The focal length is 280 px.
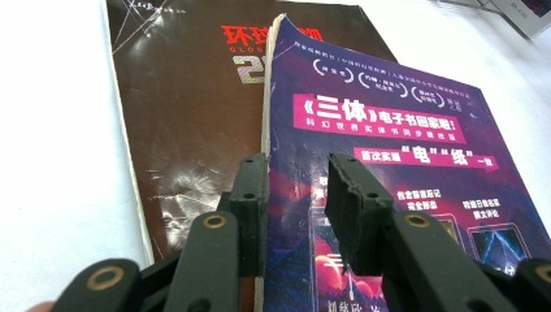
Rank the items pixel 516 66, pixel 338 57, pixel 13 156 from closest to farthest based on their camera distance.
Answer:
pixel 13 156
pixel 338 57
pixel 516 66

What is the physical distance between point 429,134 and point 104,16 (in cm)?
20.7

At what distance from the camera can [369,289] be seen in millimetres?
120

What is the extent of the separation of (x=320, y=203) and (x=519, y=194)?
15.2cm

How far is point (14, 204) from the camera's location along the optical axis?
102 mm

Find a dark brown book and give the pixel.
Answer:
(189, 122)

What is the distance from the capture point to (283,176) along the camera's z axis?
13.4 centimetres

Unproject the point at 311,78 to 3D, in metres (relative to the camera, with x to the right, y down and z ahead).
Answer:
(0.022, -0.048, 0.173)

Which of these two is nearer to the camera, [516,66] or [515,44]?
[516,66]

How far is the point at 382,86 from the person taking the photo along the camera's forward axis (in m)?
0.194

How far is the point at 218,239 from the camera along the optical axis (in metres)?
0.064

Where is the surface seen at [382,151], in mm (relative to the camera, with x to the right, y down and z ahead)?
(63, -3, 164)

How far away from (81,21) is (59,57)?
0.028m

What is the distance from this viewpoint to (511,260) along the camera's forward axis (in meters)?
0.157

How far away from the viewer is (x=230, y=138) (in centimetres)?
14.2

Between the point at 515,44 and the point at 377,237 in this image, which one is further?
the point at 515,44

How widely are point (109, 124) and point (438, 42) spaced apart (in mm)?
298

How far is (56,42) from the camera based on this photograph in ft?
0.449
